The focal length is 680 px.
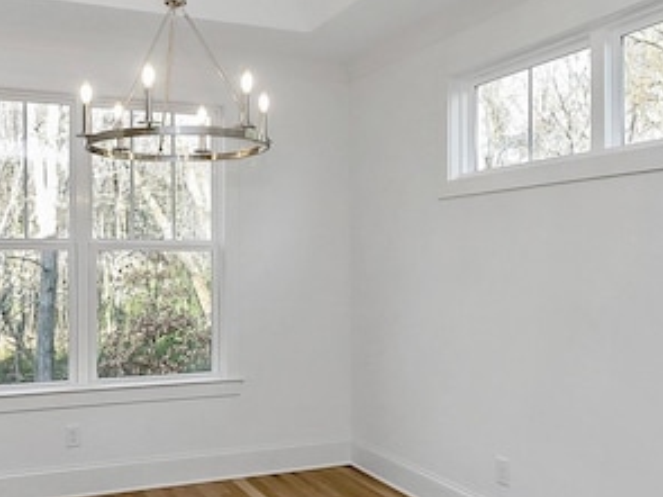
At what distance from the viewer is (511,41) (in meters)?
3.42

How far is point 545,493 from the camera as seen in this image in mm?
3126

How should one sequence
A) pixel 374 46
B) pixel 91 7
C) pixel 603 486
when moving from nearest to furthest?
1. pixel 603 486
2. pixel 91 7
3. pixel 374 46

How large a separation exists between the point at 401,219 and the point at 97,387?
204 cm

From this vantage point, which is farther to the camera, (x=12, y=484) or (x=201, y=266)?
(x=201, y=266)

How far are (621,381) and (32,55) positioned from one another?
3350 mm

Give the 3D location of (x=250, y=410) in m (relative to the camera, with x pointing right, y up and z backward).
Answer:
(-0.53, -1.04, -4.24)

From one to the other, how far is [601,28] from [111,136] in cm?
210

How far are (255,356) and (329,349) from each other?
0.54 meters

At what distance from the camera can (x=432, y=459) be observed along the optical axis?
12.5 feet

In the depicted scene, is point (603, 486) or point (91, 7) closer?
point (603, 486)

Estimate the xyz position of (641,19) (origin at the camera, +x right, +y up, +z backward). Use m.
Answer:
(1.19, 0.89, -2.93)

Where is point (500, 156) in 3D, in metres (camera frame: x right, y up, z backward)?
(0.83, 0.46, -3.63)

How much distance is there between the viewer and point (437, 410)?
12.5 ft

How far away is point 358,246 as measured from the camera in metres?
4.55

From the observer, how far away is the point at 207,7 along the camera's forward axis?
3.68 metres

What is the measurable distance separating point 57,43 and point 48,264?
1248 mm

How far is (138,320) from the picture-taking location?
404 cm

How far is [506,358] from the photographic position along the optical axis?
3375 millimetres

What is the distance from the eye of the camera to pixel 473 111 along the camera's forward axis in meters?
3.82

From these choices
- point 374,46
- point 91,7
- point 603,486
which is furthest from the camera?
point 374,46

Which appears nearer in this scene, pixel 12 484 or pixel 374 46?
pixel 12 484

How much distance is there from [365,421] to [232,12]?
2.62 meters
